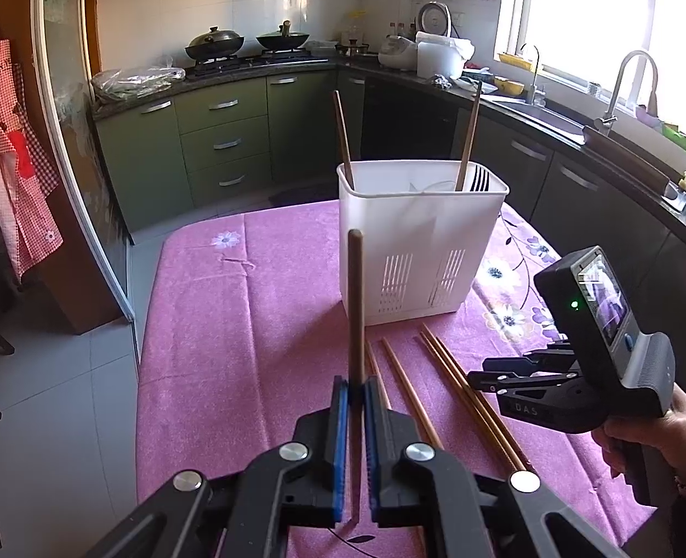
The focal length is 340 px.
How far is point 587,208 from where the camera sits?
2.452 ft

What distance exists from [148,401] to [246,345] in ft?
0.388

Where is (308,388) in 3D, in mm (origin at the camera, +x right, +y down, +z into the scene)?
(-32, 100, 297)

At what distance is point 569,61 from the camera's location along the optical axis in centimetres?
107.8

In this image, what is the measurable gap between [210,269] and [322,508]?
0.397m

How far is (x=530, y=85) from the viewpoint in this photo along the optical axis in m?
1.137

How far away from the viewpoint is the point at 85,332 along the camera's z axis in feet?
3.881

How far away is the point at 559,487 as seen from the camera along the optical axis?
21.4cm

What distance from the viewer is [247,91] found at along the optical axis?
146.8 cm

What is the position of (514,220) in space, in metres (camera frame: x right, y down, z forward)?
(0.298, -0.106, 0.530)

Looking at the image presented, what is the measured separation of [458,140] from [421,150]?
0.217m

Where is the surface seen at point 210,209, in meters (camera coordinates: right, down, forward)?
(-0.753, -0.402, 1.796)

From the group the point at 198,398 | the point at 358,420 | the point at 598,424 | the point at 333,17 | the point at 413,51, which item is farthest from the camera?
the point at 333,17

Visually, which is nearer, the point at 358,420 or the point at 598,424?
the point at 358,420

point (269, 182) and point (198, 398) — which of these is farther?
point (269, 182)

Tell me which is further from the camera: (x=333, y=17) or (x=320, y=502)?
(x=333, y=17)

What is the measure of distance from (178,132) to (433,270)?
159.8cm

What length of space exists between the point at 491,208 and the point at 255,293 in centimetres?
26.9

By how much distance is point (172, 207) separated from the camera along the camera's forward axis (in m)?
1.661

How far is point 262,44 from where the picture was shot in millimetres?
1588

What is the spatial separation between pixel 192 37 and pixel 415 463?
2.255 meters

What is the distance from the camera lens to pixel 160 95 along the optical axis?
1247mm

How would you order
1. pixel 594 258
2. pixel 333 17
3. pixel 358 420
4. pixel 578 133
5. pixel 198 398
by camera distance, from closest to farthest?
pixel 358 420
pixel 594 258
pixel 198 398
pixel 578 133
pixel 333 17
